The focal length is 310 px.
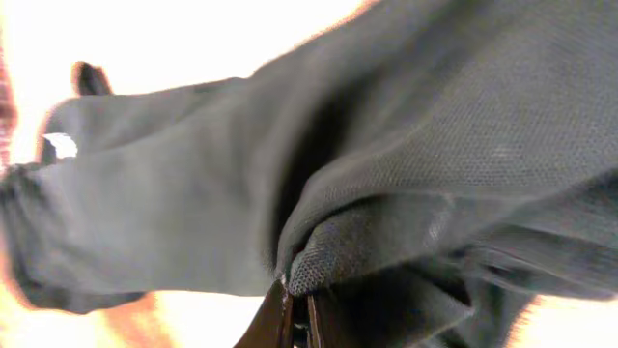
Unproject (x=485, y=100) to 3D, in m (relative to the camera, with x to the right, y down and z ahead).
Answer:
(0.055, -0.023, 0.096)

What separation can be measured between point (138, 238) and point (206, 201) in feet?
0.23

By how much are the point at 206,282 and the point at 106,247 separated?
0.315 ft

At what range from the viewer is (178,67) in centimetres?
22.2

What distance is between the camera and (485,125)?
94mm

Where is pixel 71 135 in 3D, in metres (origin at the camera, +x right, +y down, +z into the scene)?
(-0.186, -0.030, 0.247)

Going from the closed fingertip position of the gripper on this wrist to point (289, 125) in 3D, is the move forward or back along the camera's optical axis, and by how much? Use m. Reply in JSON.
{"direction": "forward", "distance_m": 0.057}

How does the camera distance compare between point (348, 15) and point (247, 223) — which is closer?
point (348, 15)

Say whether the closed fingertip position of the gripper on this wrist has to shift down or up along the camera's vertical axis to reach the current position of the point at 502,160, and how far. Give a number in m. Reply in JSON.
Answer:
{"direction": "up", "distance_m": 0.039}

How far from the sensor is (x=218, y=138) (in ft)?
0.58

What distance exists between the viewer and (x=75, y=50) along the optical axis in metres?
0.31

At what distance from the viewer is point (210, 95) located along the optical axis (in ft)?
0.64

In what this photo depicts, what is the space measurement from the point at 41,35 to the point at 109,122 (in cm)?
22.1

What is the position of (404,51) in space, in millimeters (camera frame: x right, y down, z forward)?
(41, -50, 129)

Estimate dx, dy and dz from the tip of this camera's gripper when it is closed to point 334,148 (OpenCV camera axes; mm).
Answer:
(14, -47, 53)

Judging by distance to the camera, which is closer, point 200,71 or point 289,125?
point 289,125

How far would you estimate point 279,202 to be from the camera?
15.4 centimetres

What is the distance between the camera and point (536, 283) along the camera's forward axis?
0.405ft

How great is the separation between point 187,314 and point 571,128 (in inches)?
10.36

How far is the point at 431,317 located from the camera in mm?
116

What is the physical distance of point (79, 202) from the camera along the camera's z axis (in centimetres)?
23.8

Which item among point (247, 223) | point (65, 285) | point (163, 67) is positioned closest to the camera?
point (247, 223)

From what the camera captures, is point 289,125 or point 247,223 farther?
point 247,223

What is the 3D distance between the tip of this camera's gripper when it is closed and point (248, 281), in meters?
0.10

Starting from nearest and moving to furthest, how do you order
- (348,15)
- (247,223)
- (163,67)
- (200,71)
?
(348,15)
(247,223)
(200,71)
(163,67)

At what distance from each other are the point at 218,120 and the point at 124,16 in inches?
6.22

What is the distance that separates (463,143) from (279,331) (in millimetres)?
75
